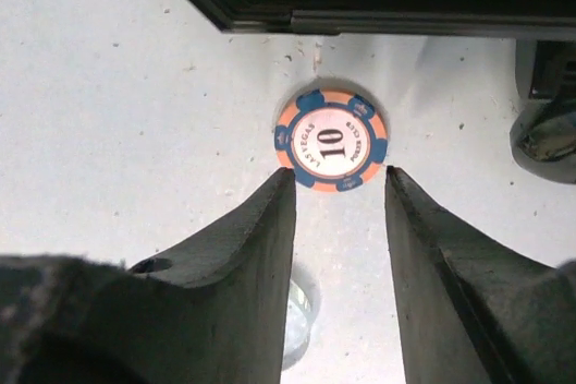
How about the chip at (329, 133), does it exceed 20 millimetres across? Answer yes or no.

yes

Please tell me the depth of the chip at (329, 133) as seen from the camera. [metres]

0.167

